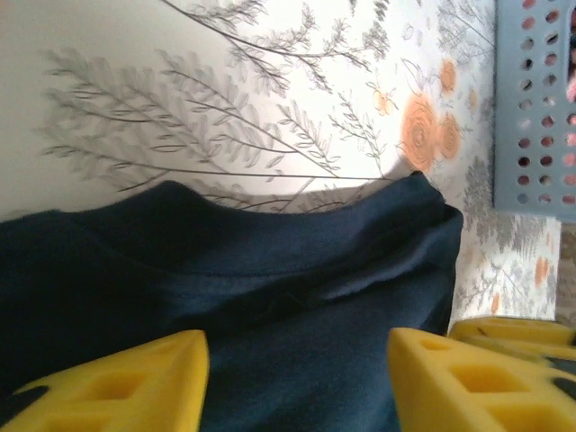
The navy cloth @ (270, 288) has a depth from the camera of 12.0 centimeters.
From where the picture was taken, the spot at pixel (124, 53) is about 9.1 centimeters away.
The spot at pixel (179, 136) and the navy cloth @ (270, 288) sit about 5.7 centimeters from each other.
